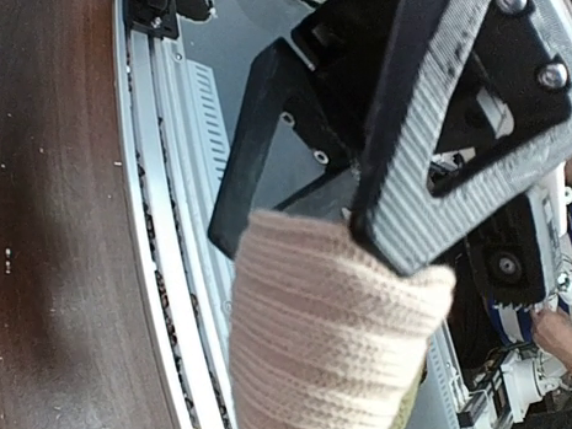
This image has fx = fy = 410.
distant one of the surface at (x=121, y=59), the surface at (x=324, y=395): The surface at (x=121, y=59)
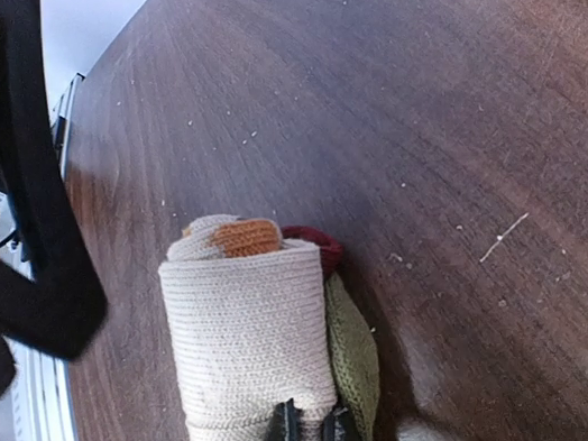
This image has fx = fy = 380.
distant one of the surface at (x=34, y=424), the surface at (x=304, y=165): The surface at (x=34, y=424)
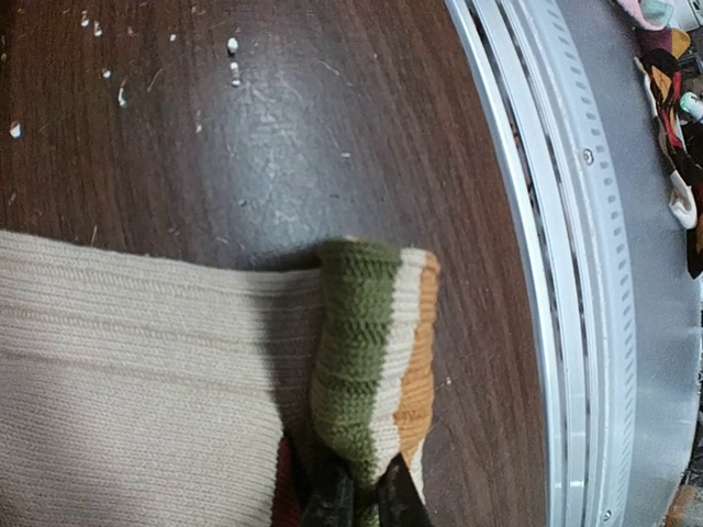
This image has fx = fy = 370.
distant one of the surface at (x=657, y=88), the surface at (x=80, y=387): The surface at (x=657, y=88)
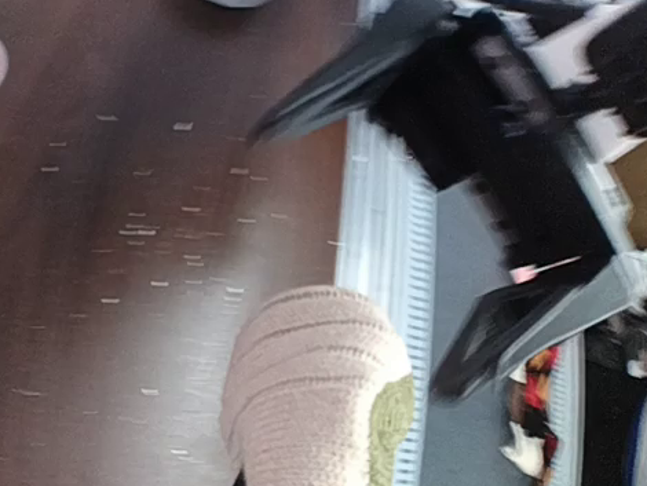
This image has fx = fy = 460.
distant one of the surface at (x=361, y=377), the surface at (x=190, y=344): The surface at (x=190, y=344)
